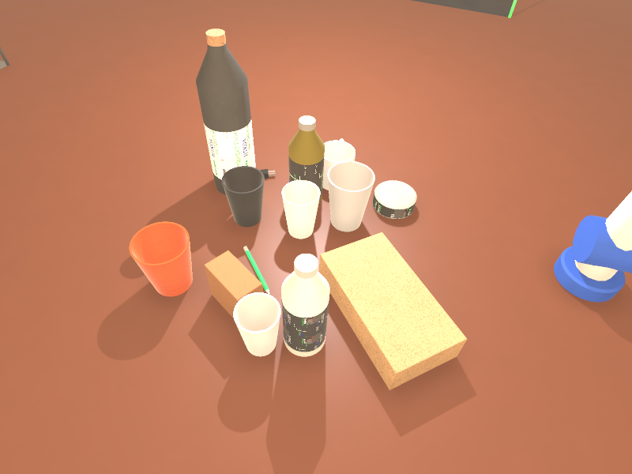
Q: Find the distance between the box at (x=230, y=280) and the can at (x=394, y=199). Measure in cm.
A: 37.3 centimetres
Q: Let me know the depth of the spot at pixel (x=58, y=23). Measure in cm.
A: 141.2 centimetres
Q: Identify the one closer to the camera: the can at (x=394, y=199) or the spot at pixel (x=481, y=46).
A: the can at (x=394, y=199)
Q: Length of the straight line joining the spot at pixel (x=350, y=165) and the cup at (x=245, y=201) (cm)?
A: 20.4 centimetres
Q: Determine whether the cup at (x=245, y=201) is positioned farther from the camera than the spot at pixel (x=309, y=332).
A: yes
